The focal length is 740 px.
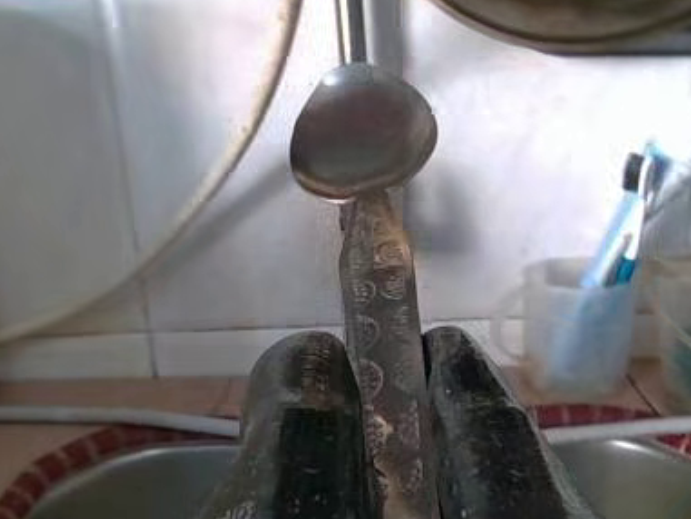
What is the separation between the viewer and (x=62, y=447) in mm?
448

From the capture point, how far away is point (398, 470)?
7.8cm

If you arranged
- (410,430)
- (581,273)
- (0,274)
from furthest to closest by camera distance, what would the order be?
(0,274), (581,273), (410,430)

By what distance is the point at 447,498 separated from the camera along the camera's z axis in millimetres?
69

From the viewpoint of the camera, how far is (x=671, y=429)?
42.6 cm

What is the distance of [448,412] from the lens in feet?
0.25

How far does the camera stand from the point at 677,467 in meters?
0.42

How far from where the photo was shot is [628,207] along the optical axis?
16.62 inches

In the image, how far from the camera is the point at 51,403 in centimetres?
49.9

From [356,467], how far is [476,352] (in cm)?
2.6

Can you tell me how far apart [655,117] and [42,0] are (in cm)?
40.4

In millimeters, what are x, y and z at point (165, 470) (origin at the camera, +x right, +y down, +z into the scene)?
(-117, 137, 457)

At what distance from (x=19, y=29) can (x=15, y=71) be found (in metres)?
0.03

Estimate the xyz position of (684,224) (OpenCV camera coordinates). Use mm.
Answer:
(229, -23, 502)

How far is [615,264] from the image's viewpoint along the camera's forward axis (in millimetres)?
440

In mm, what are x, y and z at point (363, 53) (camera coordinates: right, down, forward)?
(10, -124, 452)

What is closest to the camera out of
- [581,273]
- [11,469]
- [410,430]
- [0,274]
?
[410,430]

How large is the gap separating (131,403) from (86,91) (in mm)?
214

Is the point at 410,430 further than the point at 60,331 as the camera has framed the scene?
No

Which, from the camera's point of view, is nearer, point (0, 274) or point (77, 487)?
point (77, 487)

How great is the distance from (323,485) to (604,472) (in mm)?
423

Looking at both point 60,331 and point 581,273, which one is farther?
point 60,331

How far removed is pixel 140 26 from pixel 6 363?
26.8cm
